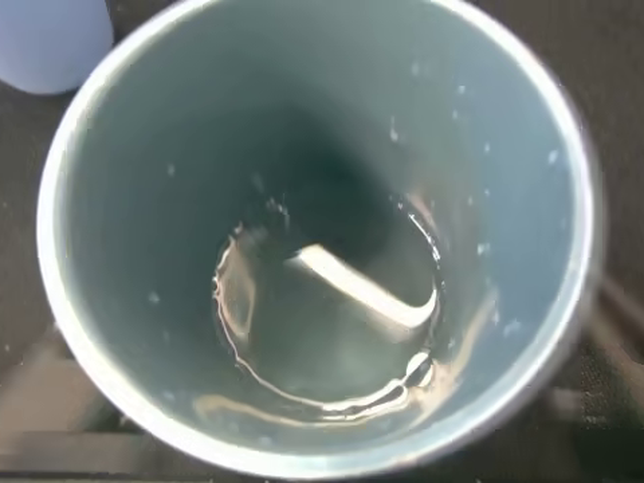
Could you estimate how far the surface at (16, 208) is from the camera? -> Around 17.2 centimeters
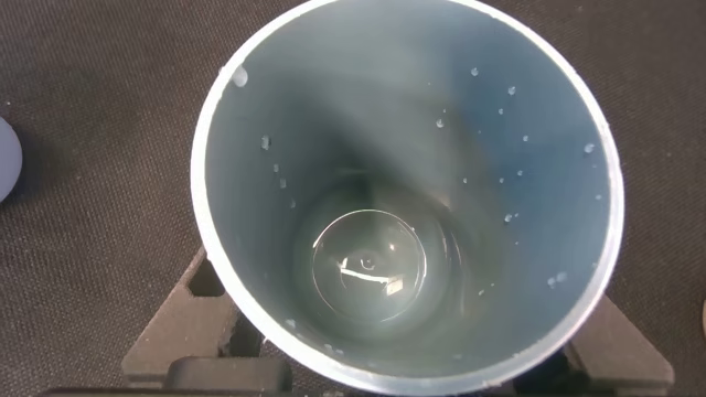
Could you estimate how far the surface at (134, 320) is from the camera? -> Around 14.6 centimeters
